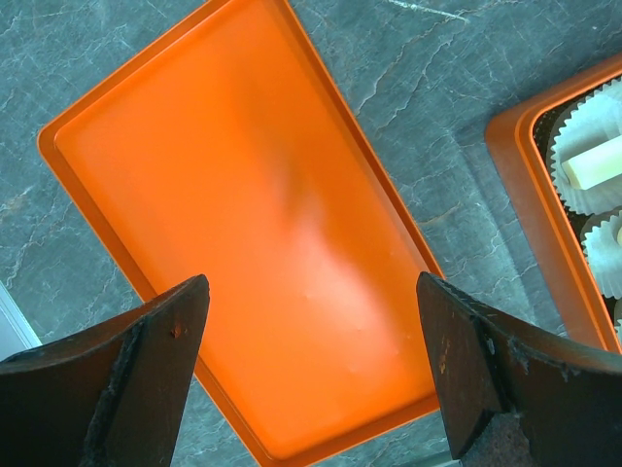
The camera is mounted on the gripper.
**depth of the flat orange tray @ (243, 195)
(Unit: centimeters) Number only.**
27

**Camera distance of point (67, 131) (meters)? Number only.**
0.28

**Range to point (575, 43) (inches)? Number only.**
9

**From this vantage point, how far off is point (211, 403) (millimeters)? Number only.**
314

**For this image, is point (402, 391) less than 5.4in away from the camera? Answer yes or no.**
no

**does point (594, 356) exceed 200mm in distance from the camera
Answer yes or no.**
no

